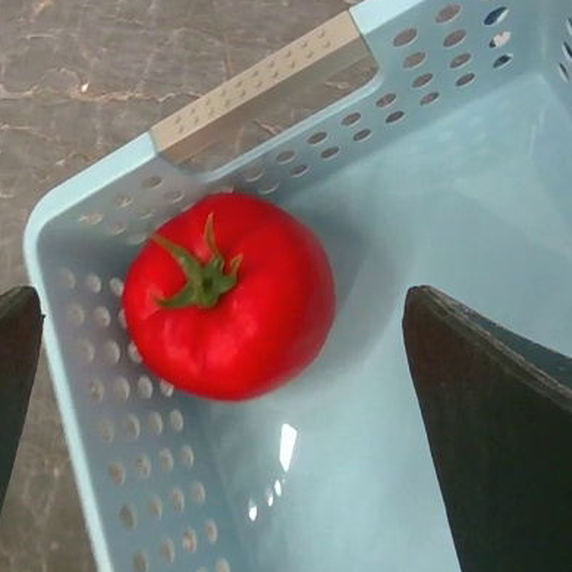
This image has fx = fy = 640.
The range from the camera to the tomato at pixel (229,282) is 21.9 cm.
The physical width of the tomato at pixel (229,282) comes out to 7.6 cm.
